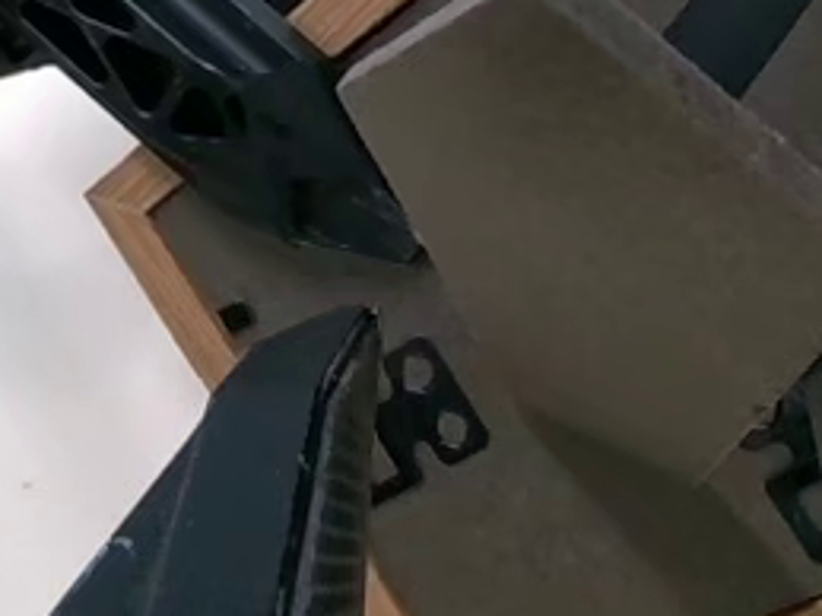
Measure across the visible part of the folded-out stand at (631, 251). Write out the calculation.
True size: about 4.4 cm
Opposite edges: (385, 44), (790, 386)
Size in pixels = sqrt((790 - 385)^2 + (386 - 44)^2) = 530 px
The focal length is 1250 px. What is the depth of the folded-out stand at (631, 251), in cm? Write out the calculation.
Distance from the camera = focal length * true size / size in pixels = 1250 * 4.4 / 530 = 10.4 cm
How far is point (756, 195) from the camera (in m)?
0.090
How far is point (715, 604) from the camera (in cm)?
16.8
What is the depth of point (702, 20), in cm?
11.3
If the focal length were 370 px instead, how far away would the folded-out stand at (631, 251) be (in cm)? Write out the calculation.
Distance from the camera = focal length * true size / size in pixels = 370 * 4.4 / 530 = 3.1 cm
